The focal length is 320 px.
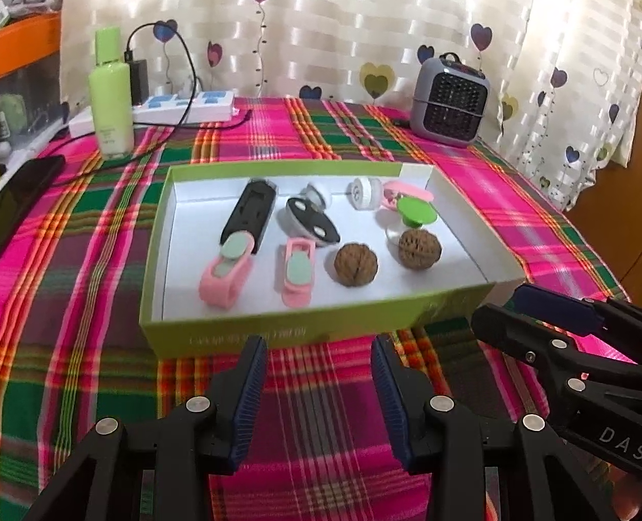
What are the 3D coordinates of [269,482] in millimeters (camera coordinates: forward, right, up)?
(116, -23, -101)

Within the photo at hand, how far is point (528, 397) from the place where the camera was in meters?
0.160

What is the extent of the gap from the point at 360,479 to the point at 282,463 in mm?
37

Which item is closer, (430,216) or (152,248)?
(152,248)

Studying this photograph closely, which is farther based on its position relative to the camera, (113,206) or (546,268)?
(546,268)

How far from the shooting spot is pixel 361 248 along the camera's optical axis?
20.2cm

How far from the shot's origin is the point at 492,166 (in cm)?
42.8

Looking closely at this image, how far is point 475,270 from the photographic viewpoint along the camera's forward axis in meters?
0.237

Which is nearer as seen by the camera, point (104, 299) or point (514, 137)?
point (104, 299)

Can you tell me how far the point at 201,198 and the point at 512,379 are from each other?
271 mm

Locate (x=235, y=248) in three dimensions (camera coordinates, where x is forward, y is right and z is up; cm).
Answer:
(18.5, -5.2, 0.7)

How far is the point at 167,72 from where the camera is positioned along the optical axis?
459mm

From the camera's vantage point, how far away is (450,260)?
24.2 centimetres

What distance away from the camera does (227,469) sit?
2.47 inches

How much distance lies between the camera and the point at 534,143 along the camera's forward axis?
0.724m

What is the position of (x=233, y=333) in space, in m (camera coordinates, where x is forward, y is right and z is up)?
(0.144, -0.042, -0.035)

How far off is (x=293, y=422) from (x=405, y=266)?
14.0cm

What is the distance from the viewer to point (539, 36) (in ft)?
1.445

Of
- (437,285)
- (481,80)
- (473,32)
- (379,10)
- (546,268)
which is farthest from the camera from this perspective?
(473,32)

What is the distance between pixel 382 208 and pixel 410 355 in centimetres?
14.4

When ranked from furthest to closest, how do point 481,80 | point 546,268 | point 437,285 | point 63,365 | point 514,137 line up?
point 514,137, point 481,80, point 546,268, point 437,285, point 63,365

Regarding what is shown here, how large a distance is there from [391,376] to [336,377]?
0.075 metres

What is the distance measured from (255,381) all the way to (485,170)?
44.2 cm
